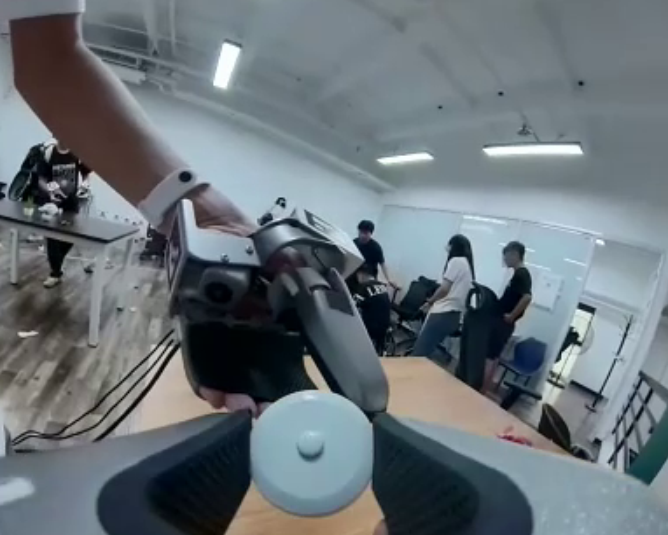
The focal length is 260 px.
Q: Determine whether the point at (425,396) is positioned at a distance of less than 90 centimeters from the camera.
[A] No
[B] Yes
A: B
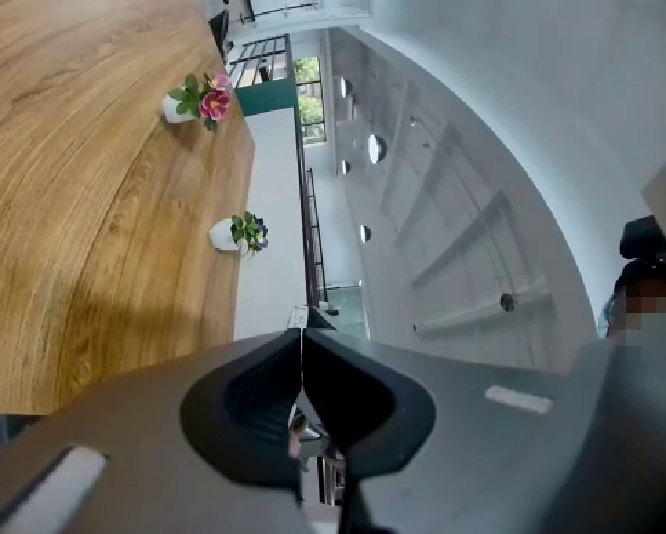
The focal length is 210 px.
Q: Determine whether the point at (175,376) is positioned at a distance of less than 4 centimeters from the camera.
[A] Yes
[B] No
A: B
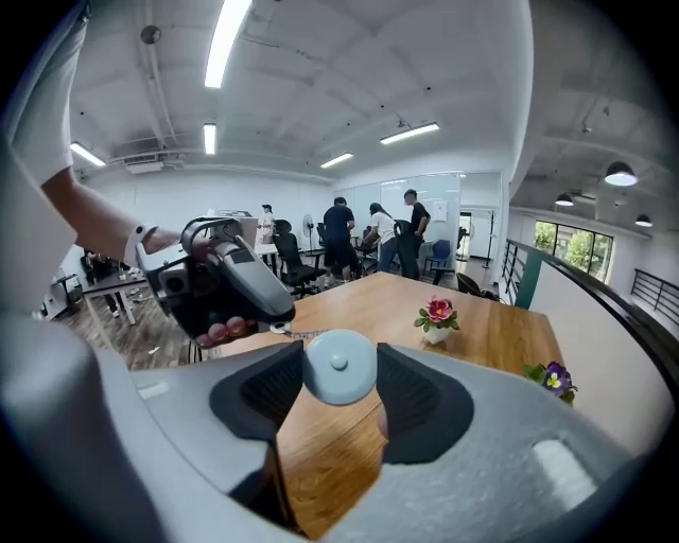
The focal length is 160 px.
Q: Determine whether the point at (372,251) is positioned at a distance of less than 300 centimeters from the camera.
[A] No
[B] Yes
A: A
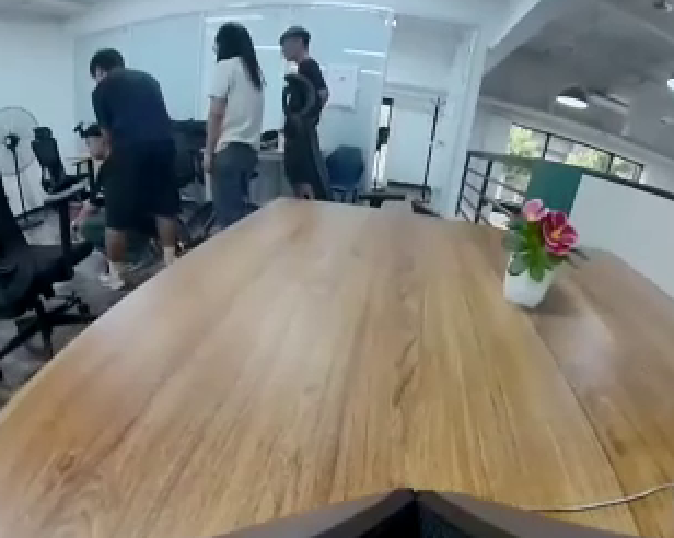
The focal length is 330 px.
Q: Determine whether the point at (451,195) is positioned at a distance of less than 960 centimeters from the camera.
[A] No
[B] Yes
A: B
